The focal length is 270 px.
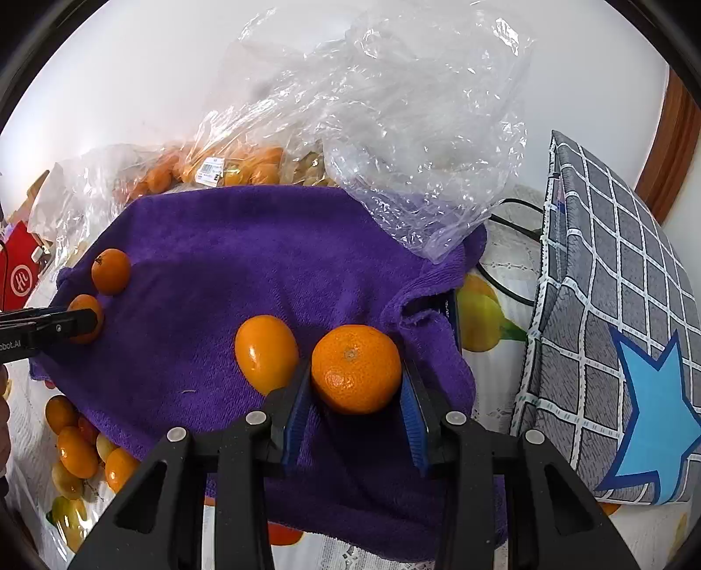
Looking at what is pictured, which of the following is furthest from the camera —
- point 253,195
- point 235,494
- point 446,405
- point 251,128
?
point 251,128

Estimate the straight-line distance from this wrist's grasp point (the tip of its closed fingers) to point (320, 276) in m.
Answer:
0.076

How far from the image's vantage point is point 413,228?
0.538ft

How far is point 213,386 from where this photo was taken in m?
0.128

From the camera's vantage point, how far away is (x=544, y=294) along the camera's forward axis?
0.143 m

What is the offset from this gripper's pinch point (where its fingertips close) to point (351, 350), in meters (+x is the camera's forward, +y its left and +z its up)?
(-0.024, 0.003, 0.016)

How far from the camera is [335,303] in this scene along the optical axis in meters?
0.162

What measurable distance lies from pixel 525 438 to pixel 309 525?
76mm

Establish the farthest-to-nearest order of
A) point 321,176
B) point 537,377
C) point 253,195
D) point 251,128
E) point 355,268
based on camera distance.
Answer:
1. point 251,128
2. point 321,176
3. point 253,195
4. point 355,268
5. point 537,377

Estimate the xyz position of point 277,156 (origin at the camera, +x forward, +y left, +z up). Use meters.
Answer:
(0.270, 0.090, 0.163)

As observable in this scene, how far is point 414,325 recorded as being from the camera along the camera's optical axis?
12.7 centimetres

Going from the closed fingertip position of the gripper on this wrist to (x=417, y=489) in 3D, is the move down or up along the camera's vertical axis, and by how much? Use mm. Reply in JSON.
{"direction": "down", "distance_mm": 44}

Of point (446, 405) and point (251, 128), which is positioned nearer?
point (446, 405)

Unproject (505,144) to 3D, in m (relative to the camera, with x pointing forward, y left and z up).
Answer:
(0.133, -0.096, 0.098)

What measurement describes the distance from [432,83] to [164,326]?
10.13 inches

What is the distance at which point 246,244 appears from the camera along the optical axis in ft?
0.668

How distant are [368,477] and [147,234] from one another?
29.1 centimetres

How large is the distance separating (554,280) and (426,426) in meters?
0.142

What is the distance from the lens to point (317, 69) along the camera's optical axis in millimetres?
219

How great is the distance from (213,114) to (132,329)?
308mm

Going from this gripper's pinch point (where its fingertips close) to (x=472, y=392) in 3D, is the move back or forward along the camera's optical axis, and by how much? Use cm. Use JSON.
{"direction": "back", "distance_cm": 3.2}

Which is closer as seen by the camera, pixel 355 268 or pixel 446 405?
pixel 446 405

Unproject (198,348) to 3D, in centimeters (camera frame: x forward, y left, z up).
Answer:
(14.3, 9.6, -3.0)

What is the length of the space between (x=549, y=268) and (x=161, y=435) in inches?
10.40

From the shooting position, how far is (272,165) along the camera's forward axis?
0.266 metres

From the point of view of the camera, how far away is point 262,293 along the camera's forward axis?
16.9 centimetres
